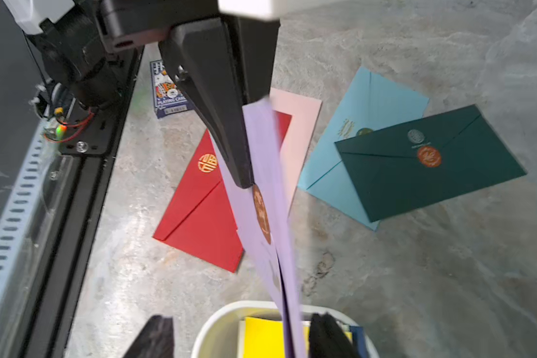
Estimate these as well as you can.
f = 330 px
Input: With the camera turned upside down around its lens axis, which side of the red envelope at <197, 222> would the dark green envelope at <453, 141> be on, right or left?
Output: left
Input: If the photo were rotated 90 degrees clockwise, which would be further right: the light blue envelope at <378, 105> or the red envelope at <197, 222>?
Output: the light blue envelope
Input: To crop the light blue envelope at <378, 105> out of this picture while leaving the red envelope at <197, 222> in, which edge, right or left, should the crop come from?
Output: right
